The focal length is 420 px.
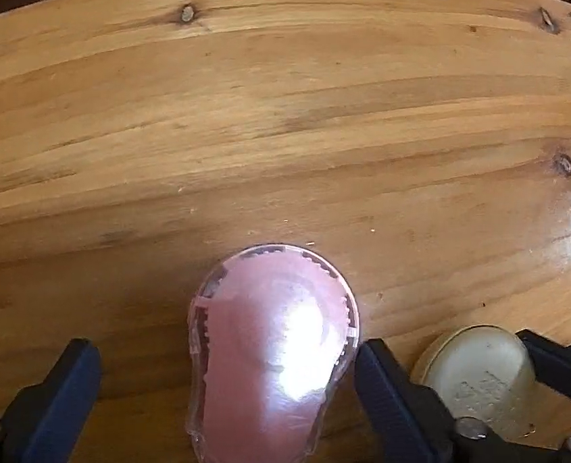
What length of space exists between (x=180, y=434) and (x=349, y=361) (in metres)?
0.054

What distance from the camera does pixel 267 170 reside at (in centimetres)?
13.8

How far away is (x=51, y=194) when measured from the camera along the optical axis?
121mm

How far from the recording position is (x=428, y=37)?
6.81 inches

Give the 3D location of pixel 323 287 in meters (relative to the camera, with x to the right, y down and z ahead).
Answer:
(0.011, 0.015, 0.114)

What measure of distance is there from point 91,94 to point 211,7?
2.49 inches

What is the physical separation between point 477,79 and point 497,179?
5.1 centimetres

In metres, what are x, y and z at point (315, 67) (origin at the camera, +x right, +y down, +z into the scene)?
(0.013, -0.064, 0.154)

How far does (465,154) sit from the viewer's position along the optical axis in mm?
157

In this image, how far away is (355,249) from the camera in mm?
136

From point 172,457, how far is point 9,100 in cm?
14.0

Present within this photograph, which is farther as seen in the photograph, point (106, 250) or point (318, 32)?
point (318, 32)

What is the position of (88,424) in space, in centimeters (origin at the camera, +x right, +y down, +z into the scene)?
(-5.7, 5.9, 10.5)

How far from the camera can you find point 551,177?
167 millimetres

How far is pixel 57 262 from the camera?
116mm

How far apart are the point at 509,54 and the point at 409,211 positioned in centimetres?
12.3

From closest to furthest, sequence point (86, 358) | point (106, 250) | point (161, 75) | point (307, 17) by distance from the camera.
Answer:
point (86, 358)
point (106, 250)
point (161, 75)
point (307, 17)

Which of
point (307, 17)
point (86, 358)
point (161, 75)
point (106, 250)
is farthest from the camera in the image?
point (307, 17)

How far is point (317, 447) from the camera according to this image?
11.6 cm

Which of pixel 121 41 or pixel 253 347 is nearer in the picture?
pixel 253 347

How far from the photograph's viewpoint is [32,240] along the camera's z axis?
0.116 meters

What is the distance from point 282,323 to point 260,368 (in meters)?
0.013

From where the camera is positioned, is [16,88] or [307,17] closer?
[16,88]
